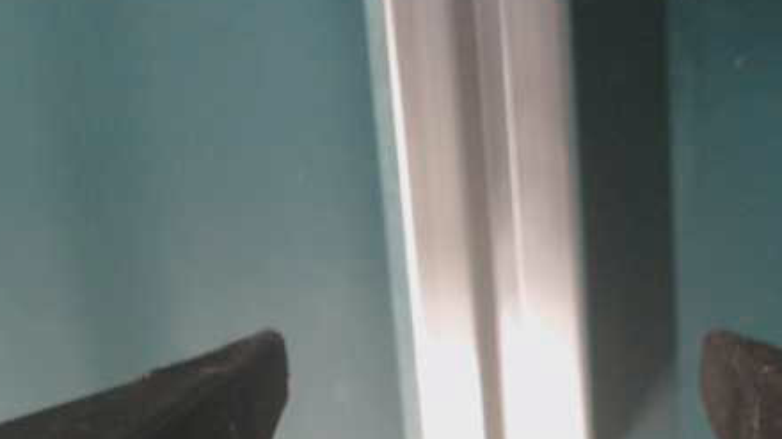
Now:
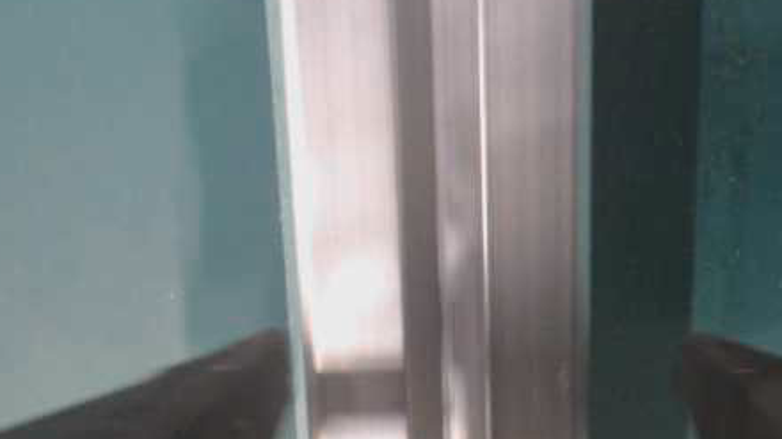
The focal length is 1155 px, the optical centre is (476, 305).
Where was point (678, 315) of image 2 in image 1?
[658, 179]
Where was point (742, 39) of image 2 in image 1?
out of view
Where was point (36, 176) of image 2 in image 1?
[200, 92]
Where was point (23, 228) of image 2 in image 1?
[191, 130]
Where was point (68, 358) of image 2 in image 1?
[222, 225]
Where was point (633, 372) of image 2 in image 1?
[628, 224]
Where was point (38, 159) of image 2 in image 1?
[201, 80]
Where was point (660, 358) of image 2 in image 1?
[647, 212]
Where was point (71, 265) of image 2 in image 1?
[224, 156]
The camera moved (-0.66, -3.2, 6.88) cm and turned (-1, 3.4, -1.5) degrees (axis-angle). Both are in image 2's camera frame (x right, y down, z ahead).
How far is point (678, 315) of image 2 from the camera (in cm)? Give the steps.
Match in image 1: (658, 179)
Lens distortion: small
Without the rotation = (658, 179) rotated by (1, -3.4, 1.5) degrees = (592, 163)
Disparity in y = 163 - 315 = -152 px
Pixels from centre = 163 - 305 = -142 px
Depth = (focal length · move down - pixels from centre · move ahead) / disparity = (1155 · (-3.2) - (-142) · 6.88) / (-152) = (-3696 - (-976.96)) / (-152) = -2719.04 / (-152) = 17.9 cm
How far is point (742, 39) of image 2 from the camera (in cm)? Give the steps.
Match in image 1: out of view, so can't triangulate
Estimated depth ≈ 16.6 cm
